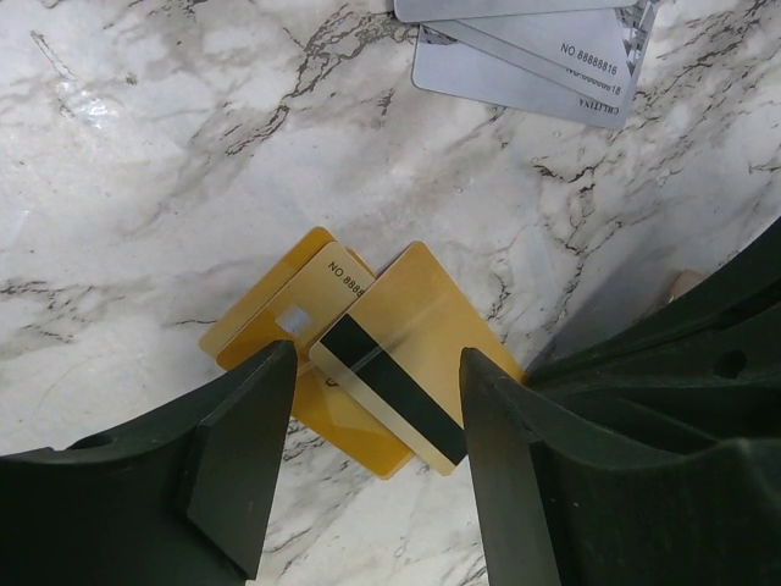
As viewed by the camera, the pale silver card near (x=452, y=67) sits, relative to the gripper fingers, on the right.
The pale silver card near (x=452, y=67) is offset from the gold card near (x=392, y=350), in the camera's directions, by 0.7 in to the right, 3.5 in up and 1.0 in back.
